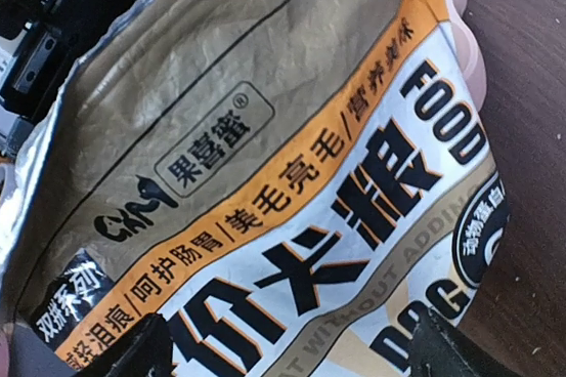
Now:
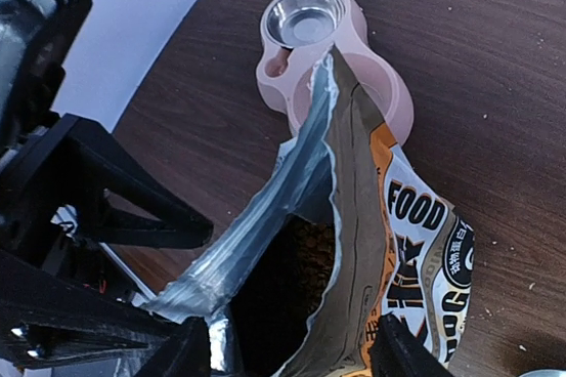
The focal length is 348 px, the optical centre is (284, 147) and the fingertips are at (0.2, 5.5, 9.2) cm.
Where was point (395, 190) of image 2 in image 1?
[427, 74]
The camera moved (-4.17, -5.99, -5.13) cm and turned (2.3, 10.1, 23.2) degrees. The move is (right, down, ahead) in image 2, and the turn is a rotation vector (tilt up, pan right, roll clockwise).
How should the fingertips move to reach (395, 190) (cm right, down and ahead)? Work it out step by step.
In image 1: (427, 74)
Lens distortion: large, but it has little effect on this depth
Without the rotation = (427, 74) rotated by (-2.3, -10.1, -23.2) degrees = (325, 55)
Disparity in y = 55 − 190 = -135 px
Pixels from centre = 55 − 147 = -92 px
Depth = (focal length × move down − pixels from centre × move ahead) / disparity = (348 × (-5.99) − (-92) × (-5.13)) / (-135) = (-2084.52 − 471.96) / (-135) = -2556.48 / (-135) = 18.9 cm
Right of the camera ≈ 6.3 cm
Down from the camera ≈ 2.4 cm
From the fingertips = (right, down, depth) − fingertips = (6.3, 2.4, 18.9) − (0.2, 5.5, 9.2) = (6.1, -3.1, 9.7) cm
If I closed now, would that point be between the fingertips? no
